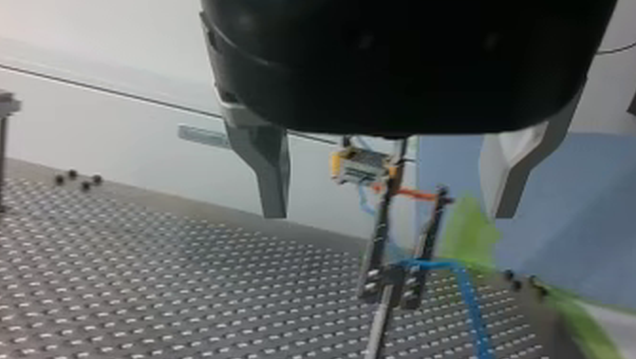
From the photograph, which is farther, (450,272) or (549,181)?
(549,181)

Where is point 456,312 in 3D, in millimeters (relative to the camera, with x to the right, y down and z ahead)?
(132, 127, 544)

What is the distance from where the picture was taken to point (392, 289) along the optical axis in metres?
0.279

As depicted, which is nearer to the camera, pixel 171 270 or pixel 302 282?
pixel 171 270

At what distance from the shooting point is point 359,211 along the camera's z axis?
3.757 feet

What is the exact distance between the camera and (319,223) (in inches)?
45.48

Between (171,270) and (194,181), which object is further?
(194,181)

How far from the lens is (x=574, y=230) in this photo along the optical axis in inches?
35.38

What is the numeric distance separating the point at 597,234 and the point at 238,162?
2.161 ft

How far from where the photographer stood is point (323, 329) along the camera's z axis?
0.458m

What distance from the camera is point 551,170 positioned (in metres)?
1.012

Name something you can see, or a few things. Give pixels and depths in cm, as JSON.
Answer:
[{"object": "thin post", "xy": [374, 340], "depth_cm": 28.6}]

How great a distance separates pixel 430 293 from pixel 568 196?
19.75 inches

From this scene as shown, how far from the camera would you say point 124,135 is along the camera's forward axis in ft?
3.785

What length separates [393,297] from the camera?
280 millimetres

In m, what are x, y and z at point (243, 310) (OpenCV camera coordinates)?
(-0.059, 0.104, 0.461)

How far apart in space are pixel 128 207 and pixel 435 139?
651 millimetres

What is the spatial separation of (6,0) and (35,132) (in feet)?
1.251
